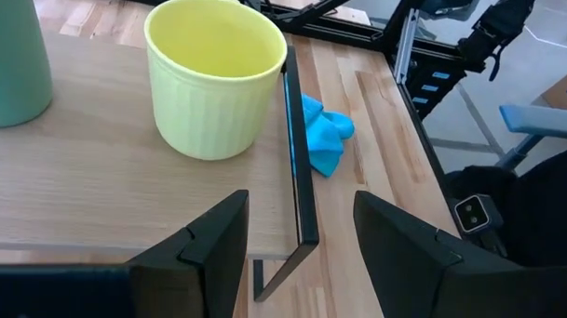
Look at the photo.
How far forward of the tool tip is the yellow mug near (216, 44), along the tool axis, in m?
0.139 m

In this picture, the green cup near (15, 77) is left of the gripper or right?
left

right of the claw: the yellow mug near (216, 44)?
no

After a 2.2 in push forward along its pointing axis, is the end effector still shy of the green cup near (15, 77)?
yes

